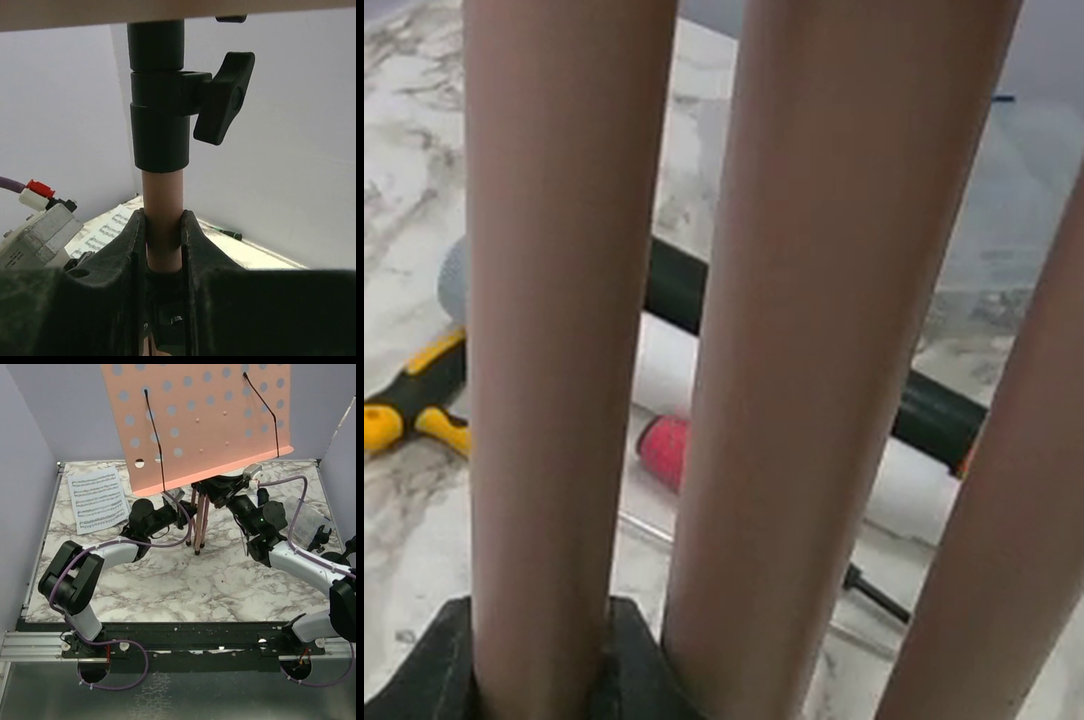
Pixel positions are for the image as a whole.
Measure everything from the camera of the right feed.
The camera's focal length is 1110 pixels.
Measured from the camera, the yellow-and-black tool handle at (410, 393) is 419 mm away.
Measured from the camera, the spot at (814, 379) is 97 mm away.
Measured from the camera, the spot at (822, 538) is 109 mm away.
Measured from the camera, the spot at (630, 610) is 136 mm away.
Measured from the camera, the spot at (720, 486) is 106 mm away.
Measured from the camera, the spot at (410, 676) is 108 mm away.
